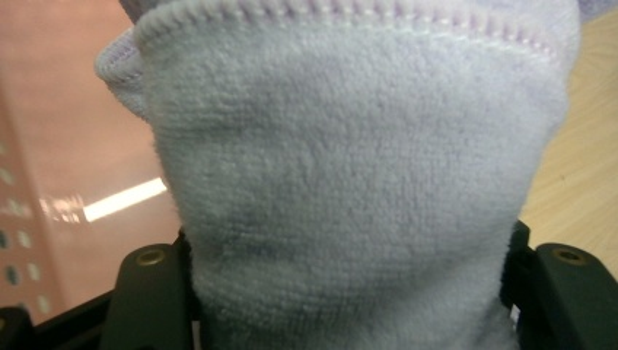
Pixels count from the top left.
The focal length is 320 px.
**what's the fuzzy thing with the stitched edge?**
a cloth or towel

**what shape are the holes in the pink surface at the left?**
They look round or slightly oval.

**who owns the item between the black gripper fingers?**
Can't tell who owns it from the photo.

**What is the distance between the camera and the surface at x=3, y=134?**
166 mm

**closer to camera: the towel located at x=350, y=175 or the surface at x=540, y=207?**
The towel located at x=350, y=175

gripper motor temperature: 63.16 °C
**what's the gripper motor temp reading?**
63.16 °C

